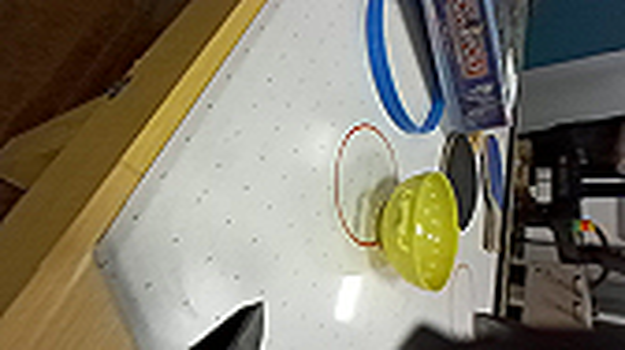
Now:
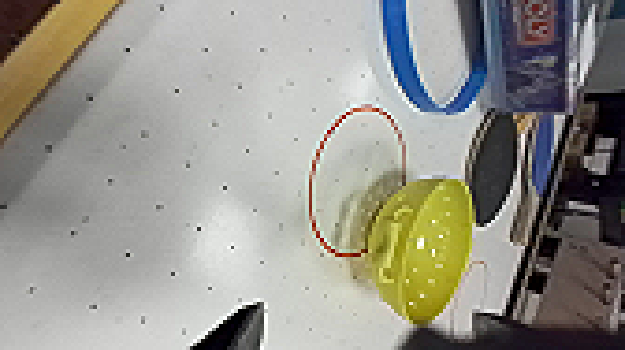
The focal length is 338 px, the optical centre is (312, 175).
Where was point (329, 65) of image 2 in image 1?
[340, 93]
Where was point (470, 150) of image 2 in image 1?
[440, 164]
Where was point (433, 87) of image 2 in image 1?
[411, 110]
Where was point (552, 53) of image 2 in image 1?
[488, 83]
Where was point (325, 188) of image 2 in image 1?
[345, 185]
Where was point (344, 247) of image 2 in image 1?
[362, 236]
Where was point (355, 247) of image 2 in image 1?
[370, 237]
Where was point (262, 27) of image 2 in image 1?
[299, 66]
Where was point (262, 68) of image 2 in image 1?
[300, 93]
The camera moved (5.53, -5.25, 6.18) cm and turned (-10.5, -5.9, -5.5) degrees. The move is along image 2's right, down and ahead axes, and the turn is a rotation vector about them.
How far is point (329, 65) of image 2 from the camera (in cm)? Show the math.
Match in image 1: (340, 93)
Lens distortion: small
Corrected for the turn = (340, 93) rotated by (10.5, 5.9, 5.5) degrees = (390, 27)
Disparity in x = 390 − 329 = 61 px
Pixels from centre = 390 − 312 = 78 px
Depth = (focal length × move right − pixels from centre × move ahead) / disparity = (338 × 5.53 − 78 × 6.18) / 61 = (1869.14 − 482.04) / 61 = 1387.1 / 61 = 22.7 cm
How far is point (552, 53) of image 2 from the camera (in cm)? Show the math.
Match in image 1: (488, 83)
Lens distortion: small
Corrected for the turn = (488, 83) rotated by (10.5, 5.9, 5.5) degrees = (562, 25)
Disparity in y = 25 − 53 = -28 px
Pixels from centre = 25 − 175 = -150 px
Depth = (focal length × move down − pixels from centre × move ahead) / disparity = (338 × (-5.25) − (-150) × 6.18) / (-28) = (-1774.5 − (-927)) / (-28) = -847.5 / (-28) = 30.3 cm
